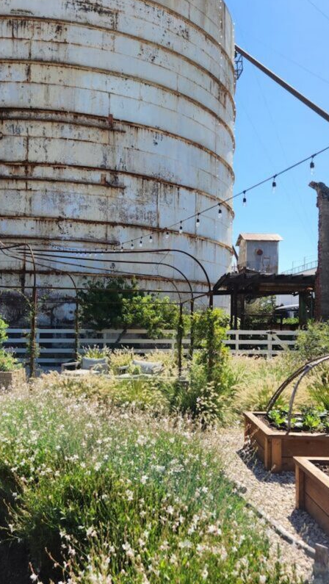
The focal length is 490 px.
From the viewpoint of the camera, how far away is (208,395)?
7927 mm

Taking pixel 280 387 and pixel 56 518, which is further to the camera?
pixel 280 387

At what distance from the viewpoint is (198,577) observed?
2432 millimetres

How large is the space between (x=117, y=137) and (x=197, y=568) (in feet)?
62.9

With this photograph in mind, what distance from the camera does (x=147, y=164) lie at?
20593 mm

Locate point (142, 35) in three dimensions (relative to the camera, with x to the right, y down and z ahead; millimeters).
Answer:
(-908, -10634, 20467)

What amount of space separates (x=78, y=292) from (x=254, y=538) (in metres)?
16.0

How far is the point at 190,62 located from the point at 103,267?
10.3m

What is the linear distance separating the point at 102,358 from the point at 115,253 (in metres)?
7.79

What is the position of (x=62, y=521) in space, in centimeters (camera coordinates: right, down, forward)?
(-73, 165, 346)

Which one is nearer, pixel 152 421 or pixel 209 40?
pixel 152 421

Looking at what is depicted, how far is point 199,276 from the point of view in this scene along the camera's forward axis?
75.2ft

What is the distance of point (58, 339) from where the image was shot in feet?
57.2

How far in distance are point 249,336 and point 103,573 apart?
60.8 ft

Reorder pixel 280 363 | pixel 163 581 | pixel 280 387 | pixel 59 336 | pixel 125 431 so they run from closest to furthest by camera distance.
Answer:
pixel 163 581 < pixel 125 431 < pixel 280 387 < pixel 280 363 < pixel 59 336

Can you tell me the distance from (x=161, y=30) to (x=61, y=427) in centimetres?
2067

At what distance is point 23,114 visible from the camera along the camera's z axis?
1863 cm

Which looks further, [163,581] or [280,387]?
[280,387]

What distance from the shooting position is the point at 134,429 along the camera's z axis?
4959 millimetres

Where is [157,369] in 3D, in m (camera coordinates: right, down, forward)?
(-0.15, 1.61, 10.04)

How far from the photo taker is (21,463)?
163 inches

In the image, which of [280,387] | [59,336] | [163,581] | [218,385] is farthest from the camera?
[59,336]

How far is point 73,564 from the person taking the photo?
3269mm
